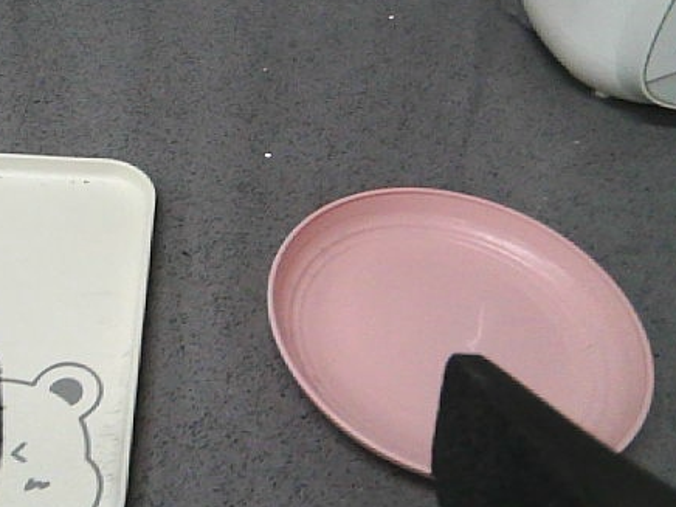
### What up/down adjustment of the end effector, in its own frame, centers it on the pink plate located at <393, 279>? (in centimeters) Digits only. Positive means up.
-12.4

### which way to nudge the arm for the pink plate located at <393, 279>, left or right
right

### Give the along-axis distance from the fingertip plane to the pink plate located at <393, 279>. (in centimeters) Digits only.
30.2

